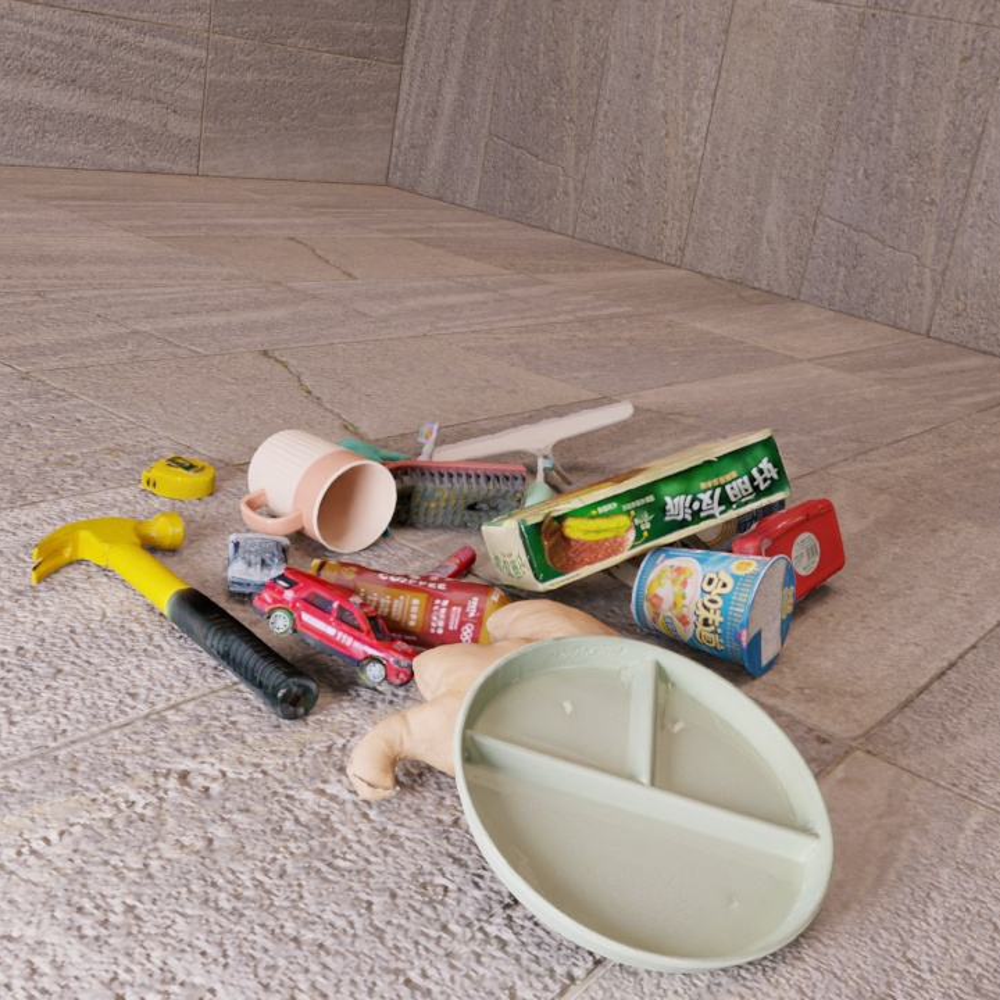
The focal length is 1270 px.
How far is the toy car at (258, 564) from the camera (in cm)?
100.1
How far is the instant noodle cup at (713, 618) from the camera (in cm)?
103.0
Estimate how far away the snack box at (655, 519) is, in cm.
106.9
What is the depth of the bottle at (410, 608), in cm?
93.5
